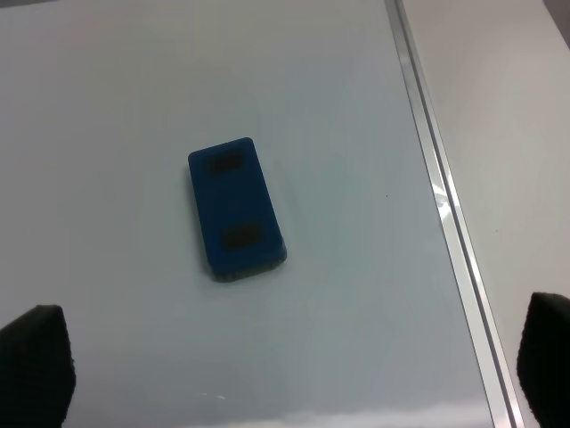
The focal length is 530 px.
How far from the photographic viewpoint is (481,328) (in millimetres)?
348

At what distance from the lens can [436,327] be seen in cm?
35.0

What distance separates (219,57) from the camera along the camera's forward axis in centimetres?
53.5

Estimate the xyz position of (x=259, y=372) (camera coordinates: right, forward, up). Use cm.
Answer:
(-1.5, 34.5, -9.9)

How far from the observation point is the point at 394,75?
19.46 inches

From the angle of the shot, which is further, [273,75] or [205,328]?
[273,75]

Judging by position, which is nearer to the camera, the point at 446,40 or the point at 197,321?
the point at 197,321

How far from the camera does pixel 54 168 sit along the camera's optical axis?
0.47 m

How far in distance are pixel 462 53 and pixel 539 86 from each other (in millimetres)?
76

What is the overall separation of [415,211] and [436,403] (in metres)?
0.14

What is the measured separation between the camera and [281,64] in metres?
0.52

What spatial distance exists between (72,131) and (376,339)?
335 millimetres

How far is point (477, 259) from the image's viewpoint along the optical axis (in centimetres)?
37.8

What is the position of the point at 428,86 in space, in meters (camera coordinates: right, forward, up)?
(0.131, 0.483, 0.117)

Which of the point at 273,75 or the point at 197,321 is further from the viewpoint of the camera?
the point at 273,75

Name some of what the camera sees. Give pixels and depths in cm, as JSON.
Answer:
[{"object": "pale worktop", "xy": [508, 135], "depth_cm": 44.2}, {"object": "board eraser", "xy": [236, 208], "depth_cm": 40.1}]

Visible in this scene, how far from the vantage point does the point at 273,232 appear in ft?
1.27

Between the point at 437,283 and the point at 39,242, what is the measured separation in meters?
0.30
